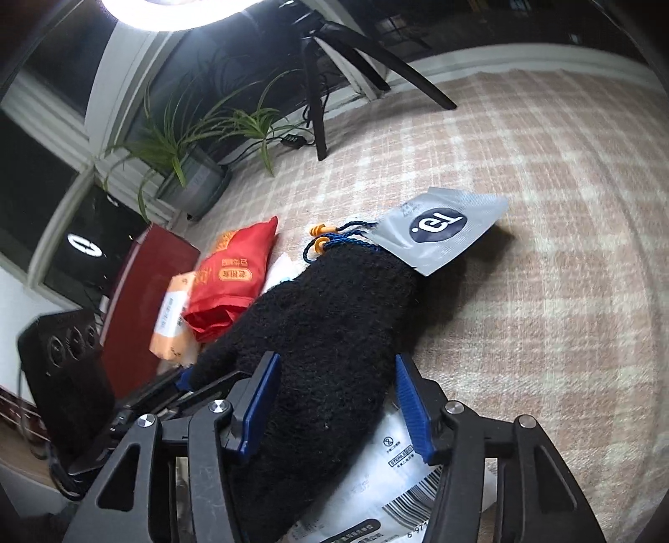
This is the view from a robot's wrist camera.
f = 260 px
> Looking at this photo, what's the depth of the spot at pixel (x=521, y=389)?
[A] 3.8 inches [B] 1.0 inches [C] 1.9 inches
A
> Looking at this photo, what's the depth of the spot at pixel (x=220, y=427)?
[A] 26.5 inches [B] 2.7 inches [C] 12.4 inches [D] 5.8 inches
B
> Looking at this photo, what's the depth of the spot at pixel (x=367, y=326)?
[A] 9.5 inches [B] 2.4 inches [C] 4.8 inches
C
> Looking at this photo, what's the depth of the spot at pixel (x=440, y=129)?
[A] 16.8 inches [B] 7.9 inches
B
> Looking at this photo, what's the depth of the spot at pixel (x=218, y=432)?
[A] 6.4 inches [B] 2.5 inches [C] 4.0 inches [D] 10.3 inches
B
